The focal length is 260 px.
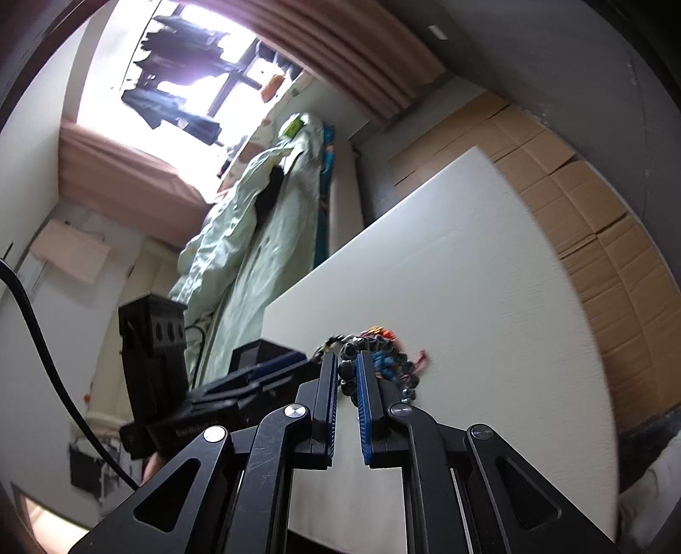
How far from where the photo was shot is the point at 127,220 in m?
1.77

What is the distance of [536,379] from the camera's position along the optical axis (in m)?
0.12

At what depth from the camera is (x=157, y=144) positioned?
5.061 ft

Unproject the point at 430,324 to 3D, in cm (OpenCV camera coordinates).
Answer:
(6.8, 2.4, 19.8)

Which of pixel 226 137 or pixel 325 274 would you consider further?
pixel 226 137

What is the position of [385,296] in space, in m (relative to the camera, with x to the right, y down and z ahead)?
(0.041, 0.003, 0.250)

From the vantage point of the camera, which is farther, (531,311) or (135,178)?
(135,178)

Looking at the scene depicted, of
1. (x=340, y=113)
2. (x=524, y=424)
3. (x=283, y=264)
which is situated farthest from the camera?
(x=340, y=113)

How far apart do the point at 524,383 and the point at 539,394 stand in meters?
0.01

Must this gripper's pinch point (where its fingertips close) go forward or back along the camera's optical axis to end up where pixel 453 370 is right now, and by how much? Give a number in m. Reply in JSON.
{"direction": "forward", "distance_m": 0.036}

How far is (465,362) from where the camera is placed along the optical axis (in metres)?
0.16

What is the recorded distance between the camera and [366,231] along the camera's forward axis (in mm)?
318

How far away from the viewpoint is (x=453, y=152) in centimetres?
86.9

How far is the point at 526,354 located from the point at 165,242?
279.7 cm

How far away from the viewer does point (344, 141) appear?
1375mm

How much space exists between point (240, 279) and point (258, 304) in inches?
9.77

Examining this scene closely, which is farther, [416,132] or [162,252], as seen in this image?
[162,252]

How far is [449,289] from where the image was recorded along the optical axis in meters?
0.20

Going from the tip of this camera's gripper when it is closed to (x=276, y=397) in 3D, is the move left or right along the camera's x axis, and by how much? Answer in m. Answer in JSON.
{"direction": "left", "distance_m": 0.043}

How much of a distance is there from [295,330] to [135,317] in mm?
241

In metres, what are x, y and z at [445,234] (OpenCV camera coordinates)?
(0.091, -0.053, 0.217)

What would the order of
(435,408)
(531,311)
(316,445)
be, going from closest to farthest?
(316,445) → (531,311) → (435,408)

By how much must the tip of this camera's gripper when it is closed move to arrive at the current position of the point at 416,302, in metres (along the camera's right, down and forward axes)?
(0.061, -0.029, 0.088)

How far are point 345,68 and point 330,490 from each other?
1600 mm

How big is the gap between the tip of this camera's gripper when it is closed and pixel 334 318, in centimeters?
17.3

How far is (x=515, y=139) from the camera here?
0.64 meters

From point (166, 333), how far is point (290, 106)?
1.66 meters
